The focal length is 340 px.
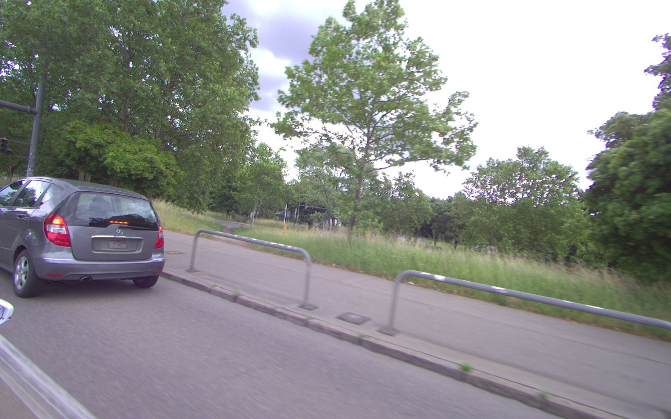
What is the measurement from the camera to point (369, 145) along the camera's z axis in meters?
13.0

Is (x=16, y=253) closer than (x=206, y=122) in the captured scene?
Yes

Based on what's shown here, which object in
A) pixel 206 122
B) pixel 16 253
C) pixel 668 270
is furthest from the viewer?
pixel 206 122

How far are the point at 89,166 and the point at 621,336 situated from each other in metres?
22.7

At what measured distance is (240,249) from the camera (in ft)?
35.6

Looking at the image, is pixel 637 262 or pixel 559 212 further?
pixel 559 212

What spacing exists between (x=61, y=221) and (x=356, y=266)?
22.5ft

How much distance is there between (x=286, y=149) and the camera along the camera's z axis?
11.6m

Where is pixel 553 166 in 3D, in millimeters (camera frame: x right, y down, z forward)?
(22358, -5203, 35556)

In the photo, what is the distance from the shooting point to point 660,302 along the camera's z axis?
7256 millimetres

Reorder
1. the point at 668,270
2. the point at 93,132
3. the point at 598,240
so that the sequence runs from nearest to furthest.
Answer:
the point at 668,270
the point at 598,240
the point at 93,132

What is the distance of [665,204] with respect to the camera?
21.4 feet

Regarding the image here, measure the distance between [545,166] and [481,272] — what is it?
3184 centimetres

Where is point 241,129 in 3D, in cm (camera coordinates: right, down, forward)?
(-548, -495, 1982)

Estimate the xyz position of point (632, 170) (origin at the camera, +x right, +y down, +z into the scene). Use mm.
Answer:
(6143, -979, 7183)

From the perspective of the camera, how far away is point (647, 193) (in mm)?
7111

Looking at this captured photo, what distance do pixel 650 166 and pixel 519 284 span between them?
3.49 m

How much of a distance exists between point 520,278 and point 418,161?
4.75 metres

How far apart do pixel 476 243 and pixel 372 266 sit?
31844 mm

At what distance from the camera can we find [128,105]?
19.7 meters

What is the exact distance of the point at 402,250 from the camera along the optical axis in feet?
34.9

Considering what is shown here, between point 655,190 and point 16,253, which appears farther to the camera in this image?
point 655,190

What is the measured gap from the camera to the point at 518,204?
3960 centimetres
